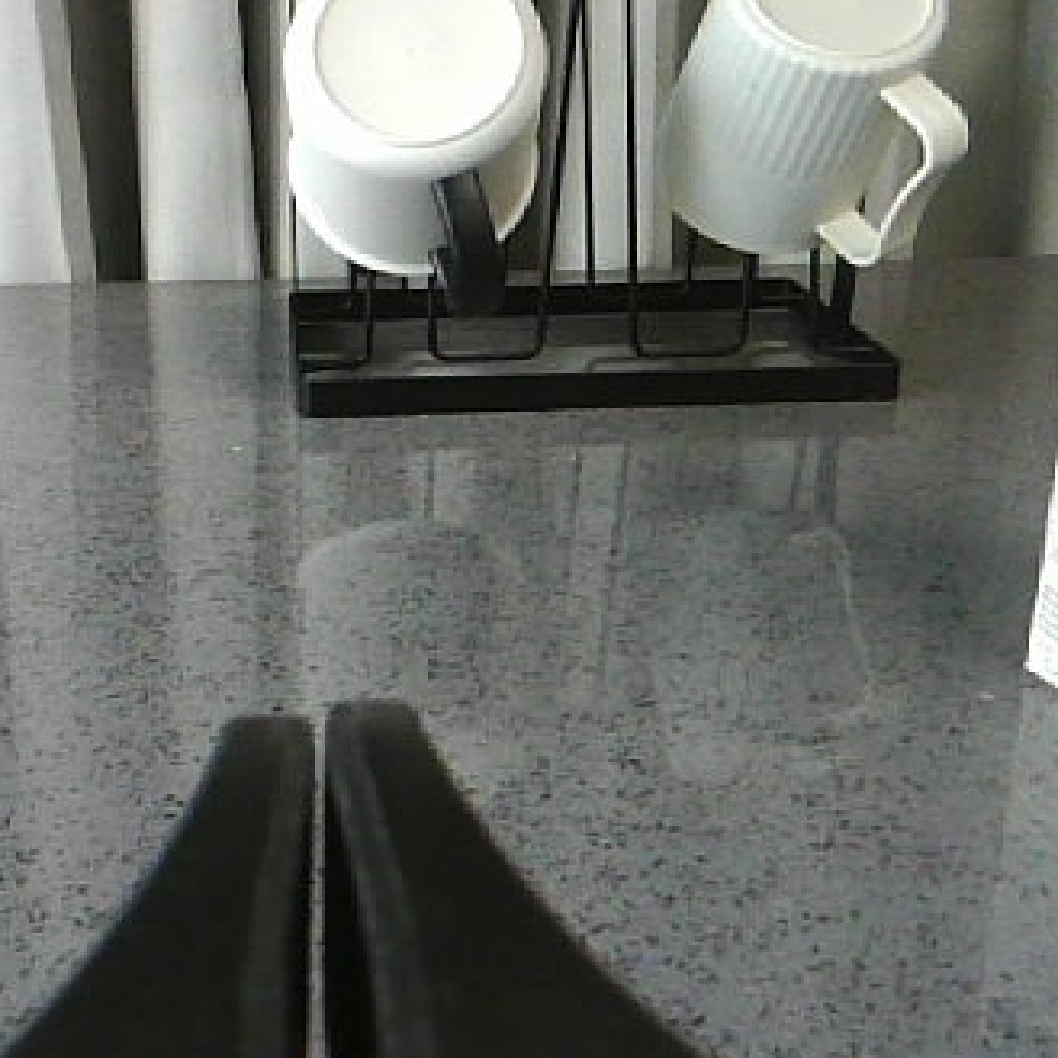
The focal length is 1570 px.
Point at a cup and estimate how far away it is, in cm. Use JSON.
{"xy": [795, 91], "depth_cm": 52.6}
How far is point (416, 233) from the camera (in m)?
0.546
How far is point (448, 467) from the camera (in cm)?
53.2
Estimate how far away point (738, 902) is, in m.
0.311
